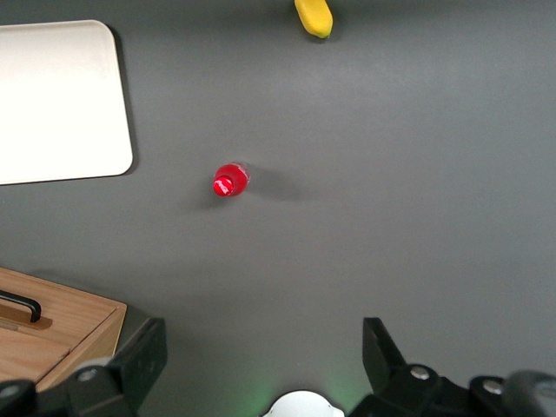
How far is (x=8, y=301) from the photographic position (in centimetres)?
56.6

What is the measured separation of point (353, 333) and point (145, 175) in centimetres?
52.9

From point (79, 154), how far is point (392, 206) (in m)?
0.601

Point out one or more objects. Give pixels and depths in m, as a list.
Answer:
- cabinet (60, 334): 0.539 m

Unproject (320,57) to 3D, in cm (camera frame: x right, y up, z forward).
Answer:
(6.9, 27.4, 60.3)

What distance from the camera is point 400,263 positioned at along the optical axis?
0.684 meters

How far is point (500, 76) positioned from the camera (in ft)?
2.045

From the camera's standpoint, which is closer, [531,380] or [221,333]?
[531,380]

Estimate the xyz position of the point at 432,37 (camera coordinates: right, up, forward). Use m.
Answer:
(0.274, 0.313, 0.605)

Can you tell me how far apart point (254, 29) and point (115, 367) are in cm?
60.8

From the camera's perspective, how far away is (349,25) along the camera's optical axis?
23.41 inches

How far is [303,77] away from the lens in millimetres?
608

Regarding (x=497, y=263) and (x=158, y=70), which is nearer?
(x=158, y=70)

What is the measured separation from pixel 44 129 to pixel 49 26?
0.175 m

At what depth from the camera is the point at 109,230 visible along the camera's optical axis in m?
0.644

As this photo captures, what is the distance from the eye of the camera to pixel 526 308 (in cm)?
71.7

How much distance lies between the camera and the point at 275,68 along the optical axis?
0.603 meters

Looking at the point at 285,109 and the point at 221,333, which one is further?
the point at 221,333
